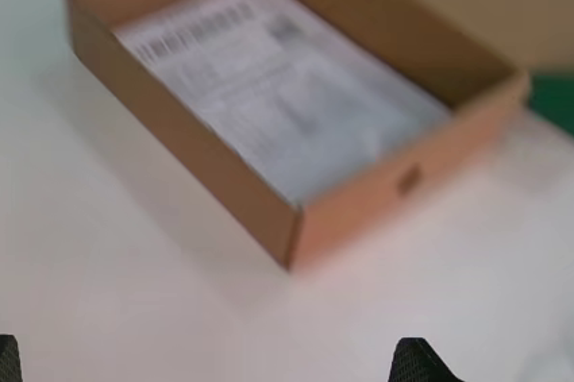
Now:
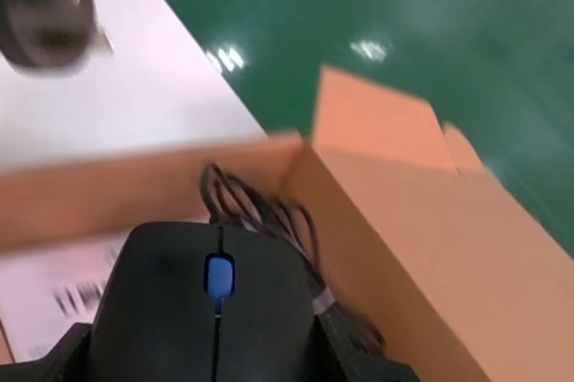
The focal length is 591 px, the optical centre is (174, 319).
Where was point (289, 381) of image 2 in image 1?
out of view
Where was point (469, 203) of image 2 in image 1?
out of view
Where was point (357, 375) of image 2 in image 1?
on the gripper
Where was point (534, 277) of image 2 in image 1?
out of view
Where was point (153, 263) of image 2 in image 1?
out of view
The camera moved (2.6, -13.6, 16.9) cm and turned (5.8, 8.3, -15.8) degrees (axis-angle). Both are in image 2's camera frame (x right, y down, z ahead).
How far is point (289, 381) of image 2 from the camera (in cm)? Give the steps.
Match in image 1: out of view, so can't triangulate
Estimated depth ≈ 13.4 cm
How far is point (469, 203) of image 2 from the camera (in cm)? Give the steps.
Match in image 1: out of view, so can't triangulate
Estimated depth ≈ 35.8 cm
